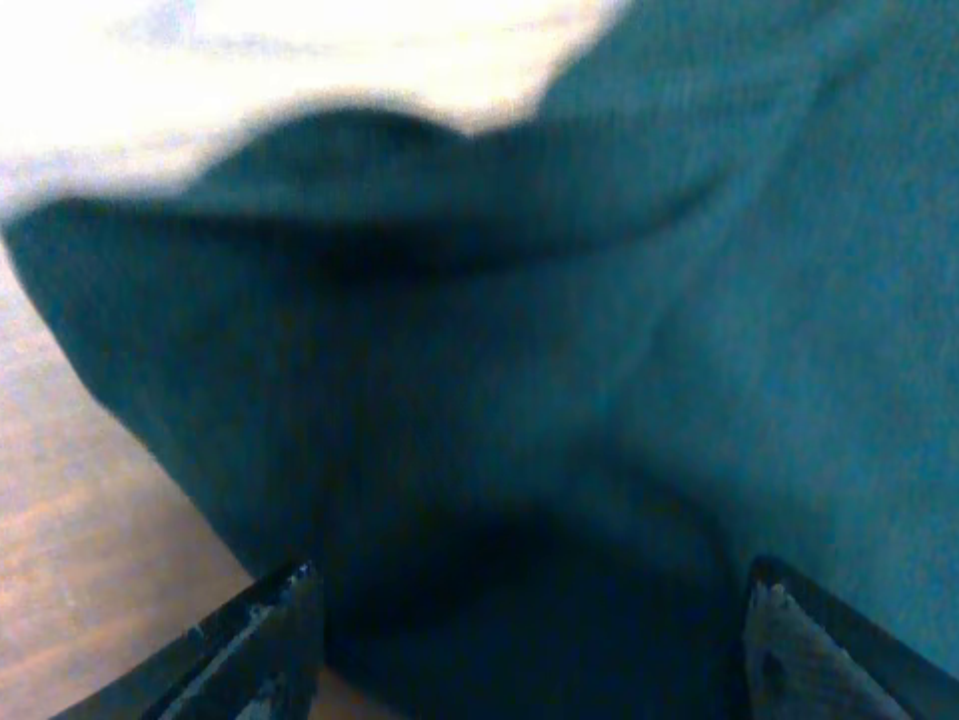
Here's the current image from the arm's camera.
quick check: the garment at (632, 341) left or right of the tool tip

Going by the photo, right.

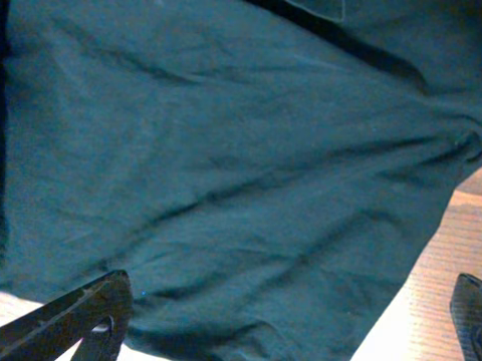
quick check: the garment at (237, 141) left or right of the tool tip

Going by the photo, left.

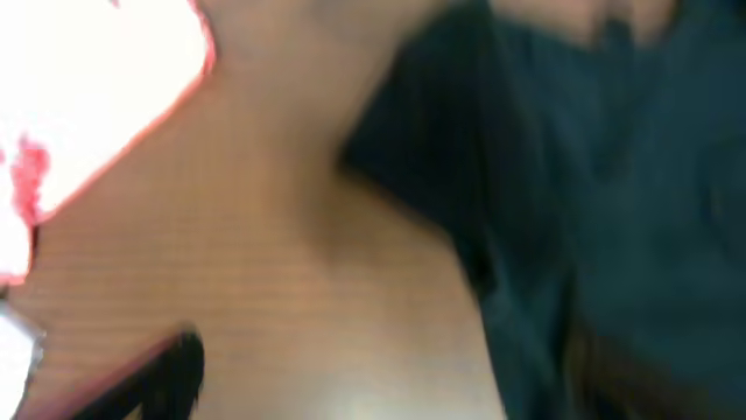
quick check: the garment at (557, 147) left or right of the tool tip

Going by the photo, right.

